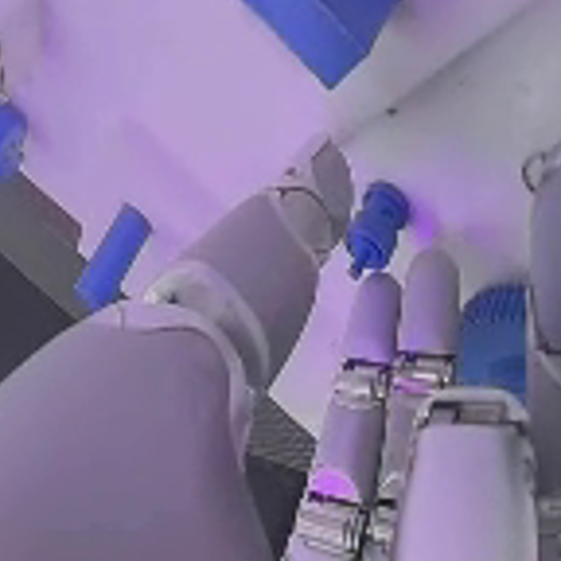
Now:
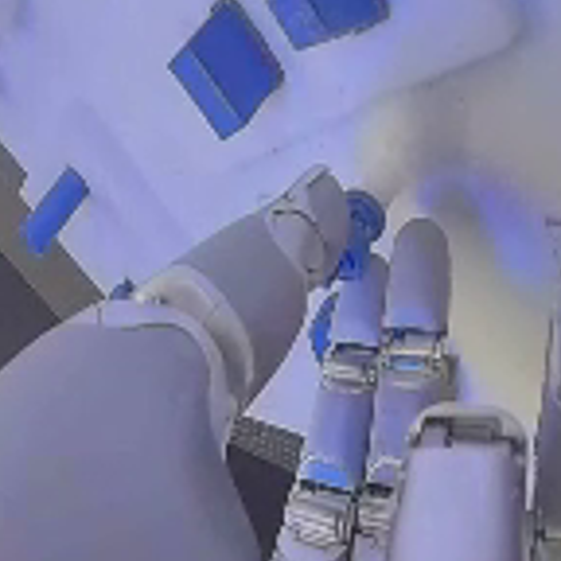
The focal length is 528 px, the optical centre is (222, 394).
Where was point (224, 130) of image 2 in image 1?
[331, 72]
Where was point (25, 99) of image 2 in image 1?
[65, 138]
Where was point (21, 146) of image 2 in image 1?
[70, 195]
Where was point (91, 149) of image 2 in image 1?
[148, 177]
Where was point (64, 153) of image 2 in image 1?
[118, 190]
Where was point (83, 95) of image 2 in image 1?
[131, 110]
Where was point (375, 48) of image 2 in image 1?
out of view
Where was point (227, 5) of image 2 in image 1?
out of view
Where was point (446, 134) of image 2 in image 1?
out of view
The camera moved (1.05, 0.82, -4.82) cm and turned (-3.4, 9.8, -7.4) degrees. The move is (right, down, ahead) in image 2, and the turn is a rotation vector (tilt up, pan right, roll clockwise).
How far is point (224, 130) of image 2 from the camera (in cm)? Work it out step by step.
Match in image 1: (331, 72)
Lens distortion: too large to triangulate
Estimated depth ≈ 12.5 cm
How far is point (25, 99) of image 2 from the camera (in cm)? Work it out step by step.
Match in image 1: (65, 138)
Lens distortion: too large to triangulate
Estimated depth ≈ 25.2 cm
